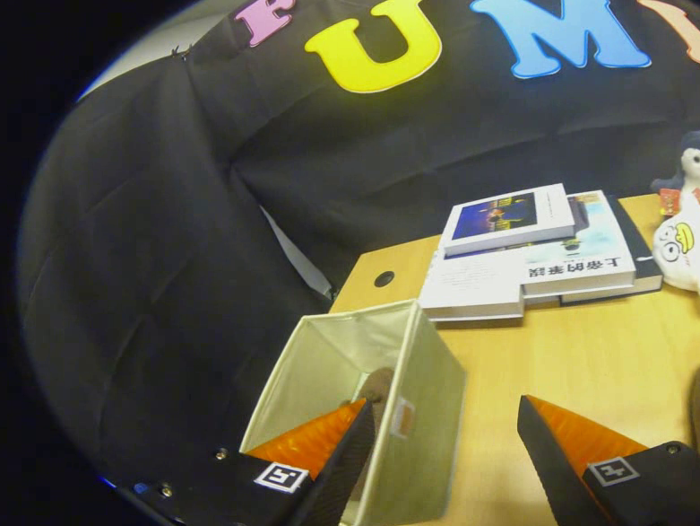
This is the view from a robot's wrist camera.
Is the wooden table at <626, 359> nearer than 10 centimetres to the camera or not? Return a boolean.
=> false
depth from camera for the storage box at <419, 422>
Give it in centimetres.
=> It's about 24.1 centimetres away.
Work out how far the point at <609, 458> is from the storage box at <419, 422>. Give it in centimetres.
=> I'd say 22.0 centimetres.
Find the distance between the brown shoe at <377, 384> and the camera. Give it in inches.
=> Around 16.7 inches.
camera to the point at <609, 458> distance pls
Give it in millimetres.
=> Looks like 47 millimetres.
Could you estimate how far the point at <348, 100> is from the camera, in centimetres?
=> It's 65.6 centimetres away.
